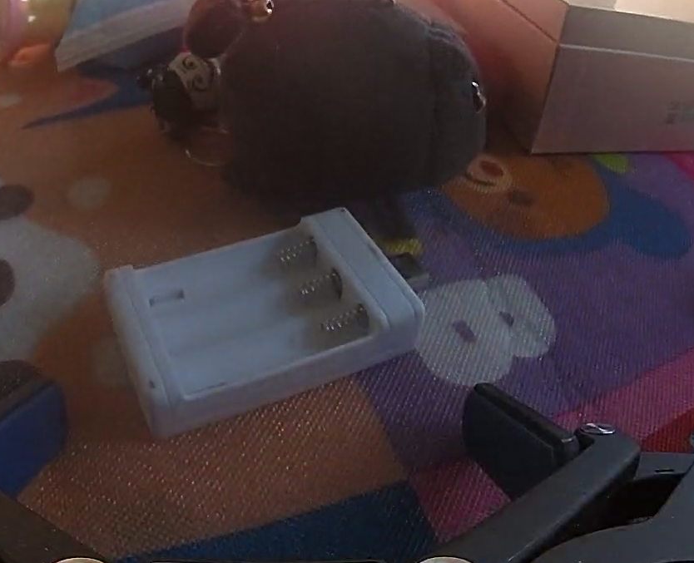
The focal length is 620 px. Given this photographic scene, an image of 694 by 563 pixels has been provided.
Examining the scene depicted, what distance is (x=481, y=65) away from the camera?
27.6 centimetres

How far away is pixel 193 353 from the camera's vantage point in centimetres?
15.0

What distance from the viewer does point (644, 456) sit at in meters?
0.096

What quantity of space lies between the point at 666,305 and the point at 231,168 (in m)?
0.161

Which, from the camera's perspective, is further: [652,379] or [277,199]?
[277,199]

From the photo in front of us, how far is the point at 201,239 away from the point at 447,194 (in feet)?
0.304

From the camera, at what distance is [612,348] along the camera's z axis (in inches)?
7.22

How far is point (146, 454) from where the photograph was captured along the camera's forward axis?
0.467ft

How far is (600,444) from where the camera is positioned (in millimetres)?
95

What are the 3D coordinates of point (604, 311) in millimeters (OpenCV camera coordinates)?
(86, 11, 195)

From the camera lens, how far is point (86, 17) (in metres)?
0.253

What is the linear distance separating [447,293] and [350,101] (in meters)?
0.065

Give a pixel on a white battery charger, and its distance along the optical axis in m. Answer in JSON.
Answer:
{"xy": [260, 318], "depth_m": 0.163}

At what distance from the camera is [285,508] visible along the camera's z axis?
13.8cm

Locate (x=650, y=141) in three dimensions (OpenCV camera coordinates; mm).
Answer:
(146, -63, 267)

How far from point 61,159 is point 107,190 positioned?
0.106ft

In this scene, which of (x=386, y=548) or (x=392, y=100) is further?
(x=392, y=100)

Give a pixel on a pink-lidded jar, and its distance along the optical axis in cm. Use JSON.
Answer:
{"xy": [19, 14], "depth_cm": 25.8}

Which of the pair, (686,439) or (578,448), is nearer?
(578,448)
